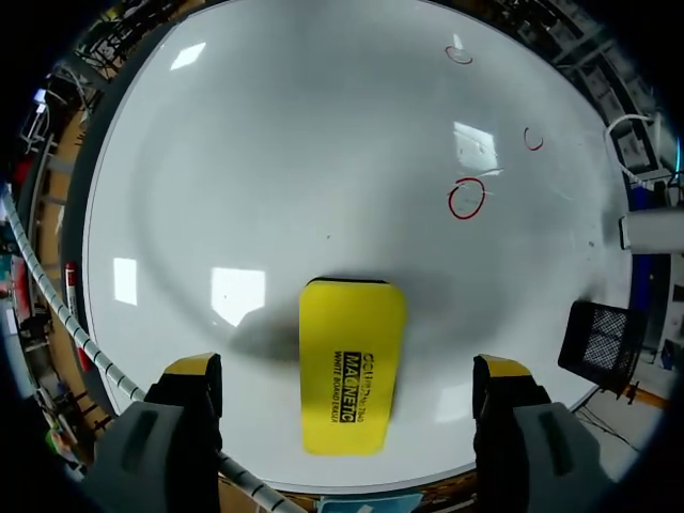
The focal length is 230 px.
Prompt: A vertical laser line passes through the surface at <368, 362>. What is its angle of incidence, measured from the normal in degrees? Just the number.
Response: 1

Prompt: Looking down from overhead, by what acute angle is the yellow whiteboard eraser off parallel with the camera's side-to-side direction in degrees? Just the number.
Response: 87

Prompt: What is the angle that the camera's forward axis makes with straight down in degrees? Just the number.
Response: 2

